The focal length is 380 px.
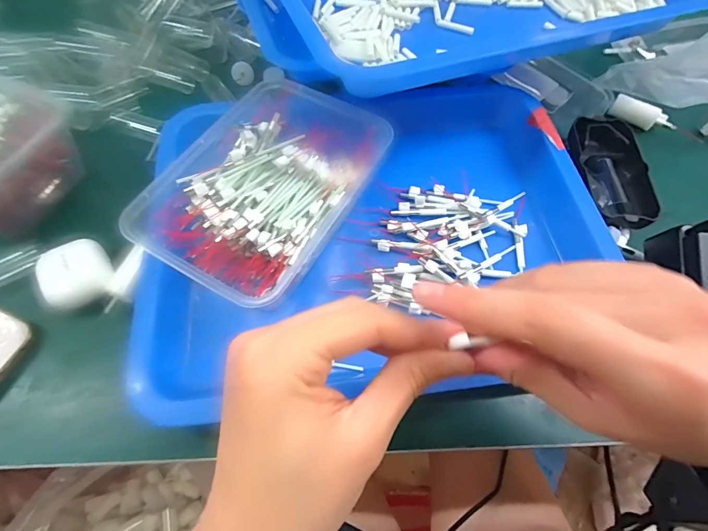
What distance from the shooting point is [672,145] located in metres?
0.366

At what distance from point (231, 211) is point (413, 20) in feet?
0.714

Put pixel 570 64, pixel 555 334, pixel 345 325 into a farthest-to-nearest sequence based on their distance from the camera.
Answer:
pixel 570 64 → pixel 345 325 → pixel 555 334

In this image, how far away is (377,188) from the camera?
0.326 meters

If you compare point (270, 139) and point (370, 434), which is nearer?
point (370, 434)

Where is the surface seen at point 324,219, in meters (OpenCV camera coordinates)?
(-0.020, -0.031, 0.261)

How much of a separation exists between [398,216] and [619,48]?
35.2cm

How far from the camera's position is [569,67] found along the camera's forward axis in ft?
1.317

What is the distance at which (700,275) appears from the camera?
0.775 feet

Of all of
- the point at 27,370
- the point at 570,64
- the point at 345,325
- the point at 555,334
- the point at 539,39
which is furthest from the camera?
the point at 570,64

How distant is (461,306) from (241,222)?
179mm

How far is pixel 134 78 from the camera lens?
1.232 feet

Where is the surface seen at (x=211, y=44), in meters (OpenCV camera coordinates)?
(-0.151, -0.235, 0.405)

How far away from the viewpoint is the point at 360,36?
29.9 centimetres

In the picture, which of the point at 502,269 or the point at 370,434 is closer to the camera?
the point at 370,434

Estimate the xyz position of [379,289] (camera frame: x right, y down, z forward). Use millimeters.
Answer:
(19, 18, 279)

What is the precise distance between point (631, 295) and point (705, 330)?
0.021 meters

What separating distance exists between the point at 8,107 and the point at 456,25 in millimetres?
357

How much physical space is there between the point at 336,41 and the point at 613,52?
338 millimetres

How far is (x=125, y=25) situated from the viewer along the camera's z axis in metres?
0.413

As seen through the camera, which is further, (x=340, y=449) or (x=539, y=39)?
(x=539, y=39)

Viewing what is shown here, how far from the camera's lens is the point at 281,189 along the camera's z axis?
28.1 cm

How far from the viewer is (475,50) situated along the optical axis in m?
0.302
